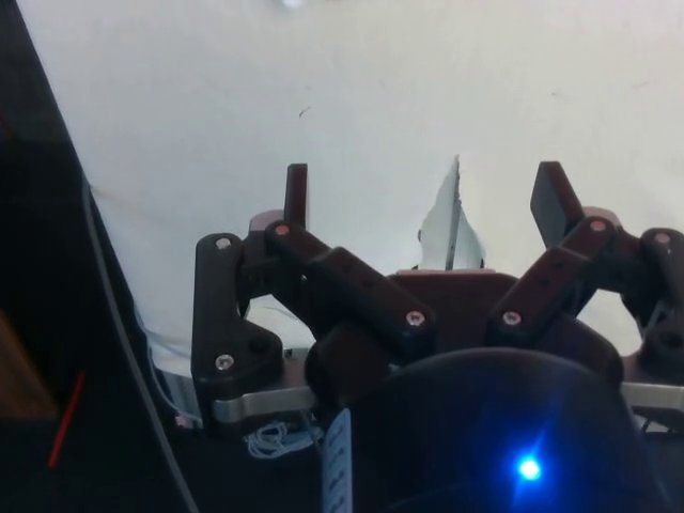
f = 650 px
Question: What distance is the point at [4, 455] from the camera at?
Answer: about 102.7 centimetres

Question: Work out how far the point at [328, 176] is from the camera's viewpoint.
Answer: about 65.5 centimetres

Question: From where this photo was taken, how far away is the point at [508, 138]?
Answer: about 61.7 centimetres

